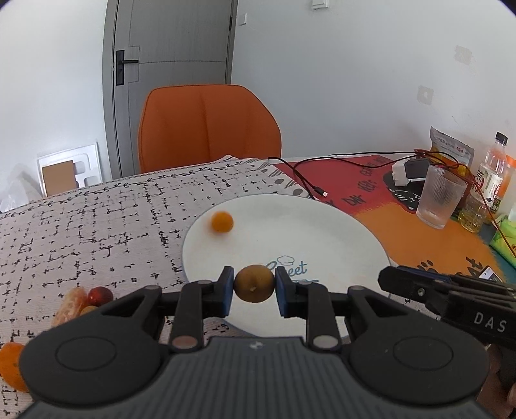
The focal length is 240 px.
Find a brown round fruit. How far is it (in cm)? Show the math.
Location: (253, 285)
Edge pixels: (253, 264), (253, 302)
Apparent size = 302 - 264 = 38 px
Real size ≈ 2.2 cm
Depth = focal length × real size / apparent size = 240 × 2.2 / 38 = 13.9 cm
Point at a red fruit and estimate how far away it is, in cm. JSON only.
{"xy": [99, 296], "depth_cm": 16.8}
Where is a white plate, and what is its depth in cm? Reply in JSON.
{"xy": [319, 243], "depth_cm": 27.8}
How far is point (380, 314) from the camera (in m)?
0.078
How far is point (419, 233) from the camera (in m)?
0.344
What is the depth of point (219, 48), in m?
1.363
